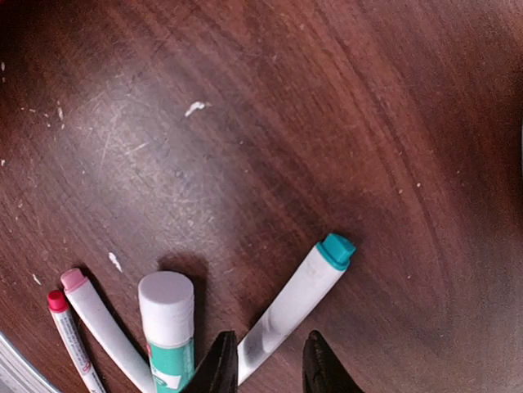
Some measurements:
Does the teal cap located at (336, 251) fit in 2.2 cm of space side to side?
yep
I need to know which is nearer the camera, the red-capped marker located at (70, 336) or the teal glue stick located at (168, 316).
the teal glue stick
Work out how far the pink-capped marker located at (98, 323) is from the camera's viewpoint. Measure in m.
about 0.100 m
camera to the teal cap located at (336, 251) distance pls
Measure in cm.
about 8.3 cm
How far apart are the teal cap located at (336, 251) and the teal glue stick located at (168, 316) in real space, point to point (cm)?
about 5.9 cm
